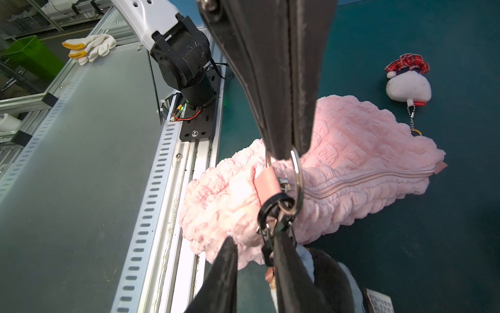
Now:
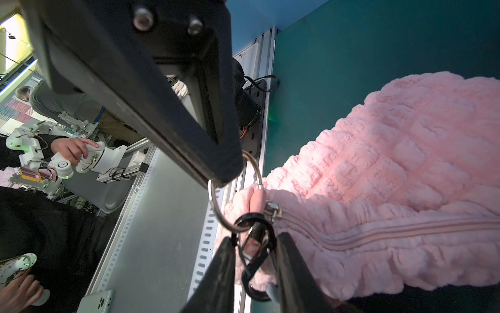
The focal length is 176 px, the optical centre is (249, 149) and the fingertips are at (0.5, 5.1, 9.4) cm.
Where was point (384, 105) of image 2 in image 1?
[322, 109]
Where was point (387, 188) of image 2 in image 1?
[326, 162]
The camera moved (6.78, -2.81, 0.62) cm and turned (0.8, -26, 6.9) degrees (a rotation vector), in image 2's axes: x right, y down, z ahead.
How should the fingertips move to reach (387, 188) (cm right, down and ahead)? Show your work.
In image 1: (326, 162)
Lens distortion: small
With the camera's turn undone = (326, 162) rotated by (-0.8, 26, -6.9) degrees = (458, 151)
Shift in x = 458 - 387 = 71 px
Pixels from centre = 458 - 249 = 209 px
Depth = (focal length * move right - pixels from centre * move ahead) / shift = (176 * 6.78 - 209 * 0.62) / 71 = (1193.28 - 129.58) / 71 = 1063.7 / 71 = 15.0 cm
Right of the camera ≈ 11.8 cm
Down from the camera ≈ 3.1 cm
Offset = (right, down, depth) - fingertips = (11.8, 3.1, 15.0) - (0.5, 5.1, 9.4) = (11.3, -2.0, 5.6) cm
Between the fingers? no
